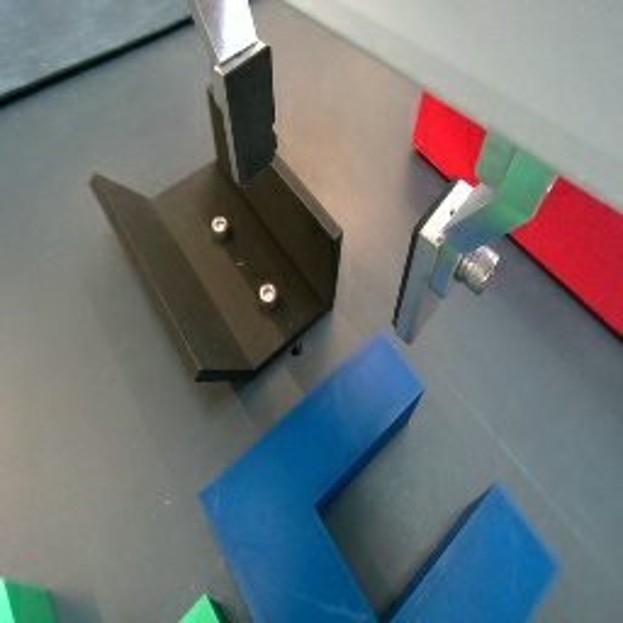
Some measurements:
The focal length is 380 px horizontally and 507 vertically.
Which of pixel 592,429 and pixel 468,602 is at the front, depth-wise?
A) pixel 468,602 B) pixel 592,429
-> A) pixel 468,602
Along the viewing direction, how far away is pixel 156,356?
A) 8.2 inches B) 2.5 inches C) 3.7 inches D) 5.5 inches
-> A) 8.2 inches
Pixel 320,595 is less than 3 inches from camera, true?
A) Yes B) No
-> B) No
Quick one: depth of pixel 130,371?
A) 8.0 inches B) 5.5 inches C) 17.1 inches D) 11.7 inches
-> A) 8.0 inches
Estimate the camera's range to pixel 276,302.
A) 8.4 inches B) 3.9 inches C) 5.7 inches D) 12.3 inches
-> A) 8.4 inches
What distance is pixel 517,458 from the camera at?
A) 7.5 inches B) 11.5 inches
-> A) 7.5 inches
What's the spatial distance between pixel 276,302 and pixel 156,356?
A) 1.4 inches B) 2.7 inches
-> B) 2.7 inches
